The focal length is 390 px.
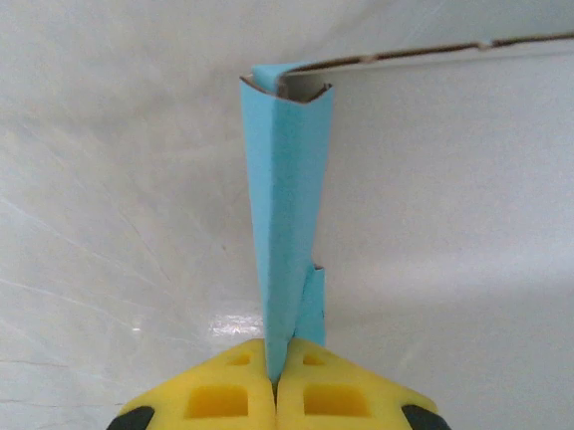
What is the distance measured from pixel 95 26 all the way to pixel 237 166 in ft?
0.179

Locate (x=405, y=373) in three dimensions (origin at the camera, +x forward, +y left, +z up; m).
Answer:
(0.140, -0.042, -0.057)

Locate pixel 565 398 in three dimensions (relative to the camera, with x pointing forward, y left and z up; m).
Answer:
(0.151, -0.106, -0.070)

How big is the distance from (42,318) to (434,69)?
0.146 metres

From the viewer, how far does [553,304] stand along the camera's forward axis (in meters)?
0.137

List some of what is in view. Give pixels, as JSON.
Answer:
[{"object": "paper box", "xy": [284, 206]}]

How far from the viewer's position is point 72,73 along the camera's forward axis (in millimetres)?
107

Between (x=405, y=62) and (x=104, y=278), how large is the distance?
11.3cm

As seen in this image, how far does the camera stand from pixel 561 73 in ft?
0.374

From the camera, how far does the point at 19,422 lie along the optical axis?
0.455ft

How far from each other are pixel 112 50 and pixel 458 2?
97 mm

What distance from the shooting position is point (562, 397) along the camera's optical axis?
0.150 metres

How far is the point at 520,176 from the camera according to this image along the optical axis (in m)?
0.122

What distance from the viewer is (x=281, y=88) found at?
0.365 ft

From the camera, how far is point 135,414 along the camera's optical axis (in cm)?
6.1

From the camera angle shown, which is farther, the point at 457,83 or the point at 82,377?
the point at 82,377

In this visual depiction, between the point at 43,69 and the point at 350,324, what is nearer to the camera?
the point at 43,69
